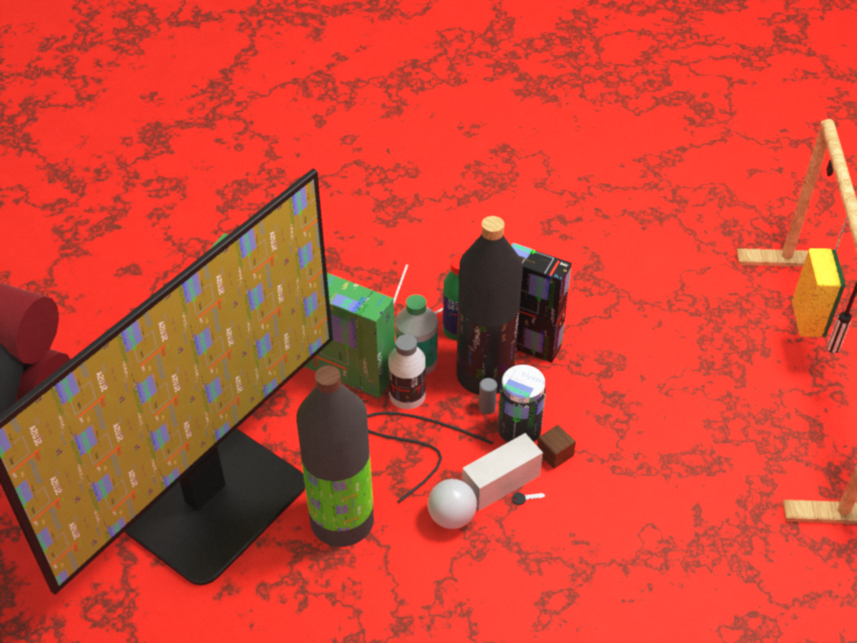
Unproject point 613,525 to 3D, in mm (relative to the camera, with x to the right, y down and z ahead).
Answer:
(254, 280, 1644)

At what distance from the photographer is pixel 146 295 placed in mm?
1938

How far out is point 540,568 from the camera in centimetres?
159.9

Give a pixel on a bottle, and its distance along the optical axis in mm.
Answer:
[336,460], 1475 mm

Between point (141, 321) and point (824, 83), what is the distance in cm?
153.1

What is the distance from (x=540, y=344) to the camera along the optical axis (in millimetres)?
1821

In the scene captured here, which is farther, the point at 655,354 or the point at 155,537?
the point at 655,354

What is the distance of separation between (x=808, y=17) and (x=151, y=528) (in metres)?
1.691

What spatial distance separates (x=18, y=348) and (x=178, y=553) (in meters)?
0.346

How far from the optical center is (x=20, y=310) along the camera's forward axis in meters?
1.486

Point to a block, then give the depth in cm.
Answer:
(503, 470), 163.8 cm

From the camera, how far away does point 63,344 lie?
1867 mm

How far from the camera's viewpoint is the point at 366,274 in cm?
196.9

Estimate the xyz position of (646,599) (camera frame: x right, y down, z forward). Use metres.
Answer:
(0.285, 0.363, 1.568)

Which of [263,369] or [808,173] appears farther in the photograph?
[808,173]

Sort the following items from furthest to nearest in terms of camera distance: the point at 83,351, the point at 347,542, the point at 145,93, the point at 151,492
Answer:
1. the point at 145,93
2. the point at 347,542
3. the point at 151,492
4. the point at 83,351

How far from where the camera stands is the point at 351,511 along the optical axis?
1.566 metres

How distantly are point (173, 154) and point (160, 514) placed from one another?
0.781m

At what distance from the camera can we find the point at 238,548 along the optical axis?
1.609m
